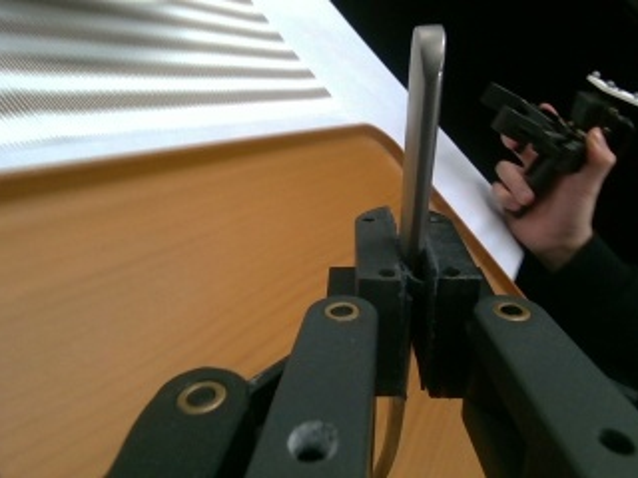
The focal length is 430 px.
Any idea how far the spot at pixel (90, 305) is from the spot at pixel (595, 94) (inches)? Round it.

I'd say 19 in.

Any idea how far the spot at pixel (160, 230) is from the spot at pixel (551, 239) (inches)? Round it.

I'd say 16 in.

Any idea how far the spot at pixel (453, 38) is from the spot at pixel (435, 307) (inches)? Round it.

I'd say 46 in.

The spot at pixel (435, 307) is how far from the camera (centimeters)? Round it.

Close to 8 cm.

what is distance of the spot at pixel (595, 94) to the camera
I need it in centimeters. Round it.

42 cm or so.

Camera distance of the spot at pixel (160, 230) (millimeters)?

186 mm.

